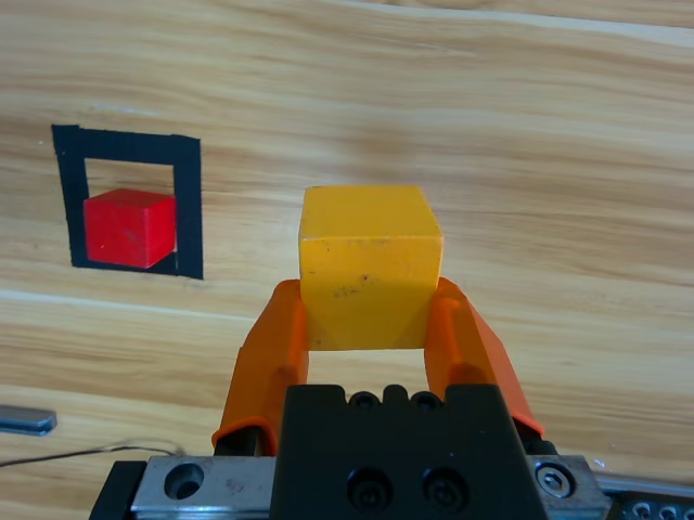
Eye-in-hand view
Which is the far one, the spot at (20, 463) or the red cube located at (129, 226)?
the spot at (20, 463)
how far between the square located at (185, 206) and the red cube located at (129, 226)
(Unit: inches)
1.7 in
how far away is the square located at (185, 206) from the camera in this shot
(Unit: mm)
296 mm
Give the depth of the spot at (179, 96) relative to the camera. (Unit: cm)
27.1 cm
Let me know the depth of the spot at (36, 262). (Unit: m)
0.319 m
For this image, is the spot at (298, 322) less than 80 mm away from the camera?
no
